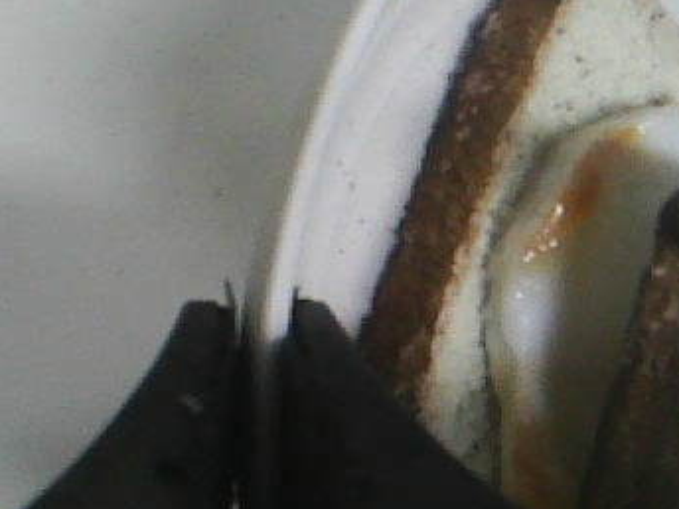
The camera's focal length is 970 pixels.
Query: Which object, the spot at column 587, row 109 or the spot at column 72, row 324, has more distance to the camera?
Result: spot at column 72, row 324
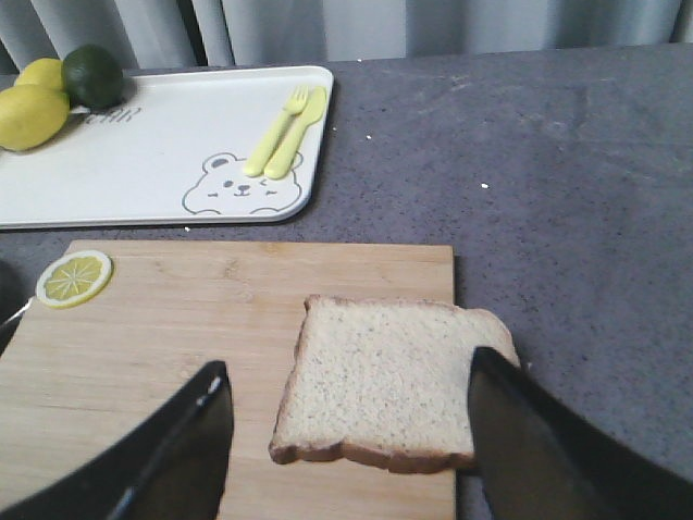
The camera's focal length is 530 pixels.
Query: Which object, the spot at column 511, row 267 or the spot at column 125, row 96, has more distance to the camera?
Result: spot at column 125, row 96
